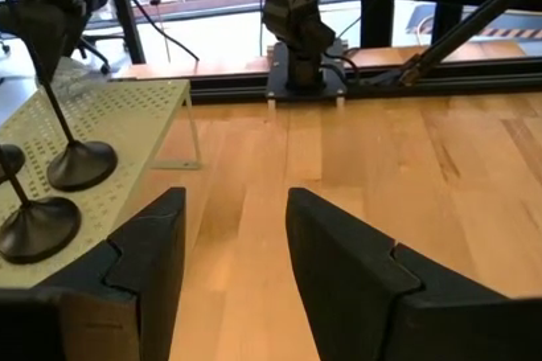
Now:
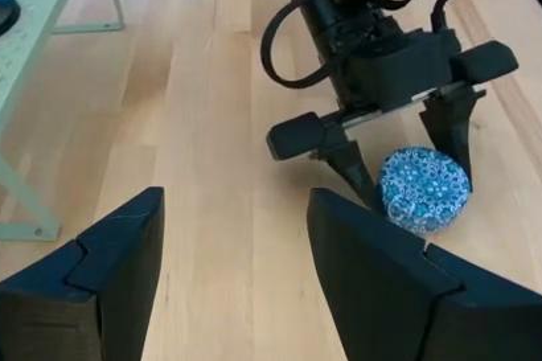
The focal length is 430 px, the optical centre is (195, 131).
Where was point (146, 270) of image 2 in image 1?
on the gripper
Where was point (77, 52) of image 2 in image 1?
[156, 187]
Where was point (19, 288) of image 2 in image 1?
on the gripper
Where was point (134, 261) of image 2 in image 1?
on the gripper
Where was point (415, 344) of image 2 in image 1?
on the gripper
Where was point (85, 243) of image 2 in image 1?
on the gripper
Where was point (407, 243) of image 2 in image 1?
on the gripper
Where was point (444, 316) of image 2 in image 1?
on the gripper
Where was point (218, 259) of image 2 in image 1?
out of view
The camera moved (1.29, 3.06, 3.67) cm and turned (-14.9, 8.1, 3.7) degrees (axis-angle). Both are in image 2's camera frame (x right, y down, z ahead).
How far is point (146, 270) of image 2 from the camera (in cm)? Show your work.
Same point in image 1: it moves with the camera, so can't triangulate
Depth by eye ≈ 8.4 cm
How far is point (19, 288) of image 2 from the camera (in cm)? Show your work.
Same point in image 1: it moves with the camera, so can't triangulate
Depth by eye ≈ 5.6 cm
